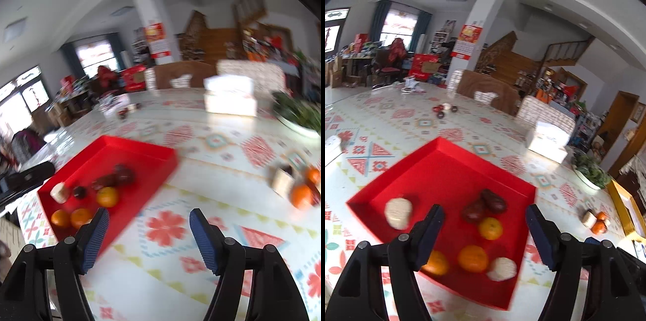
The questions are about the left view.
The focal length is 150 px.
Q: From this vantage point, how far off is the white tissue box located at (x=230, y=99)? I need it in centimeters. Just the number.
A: 35.6
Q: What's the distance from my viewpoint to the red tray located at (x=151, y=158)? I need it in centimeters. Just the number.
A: 30.4
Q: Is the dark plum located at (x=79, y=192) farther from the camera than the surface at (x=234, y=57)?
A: no
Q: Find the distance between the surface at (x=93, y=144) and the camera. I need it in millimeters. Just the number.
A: 369
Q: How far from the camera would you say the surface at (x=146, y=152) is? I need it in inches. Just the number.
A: 12.1
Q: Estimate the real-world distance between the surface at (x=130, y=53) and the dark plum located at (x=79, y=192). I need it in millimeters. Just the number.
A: 7580
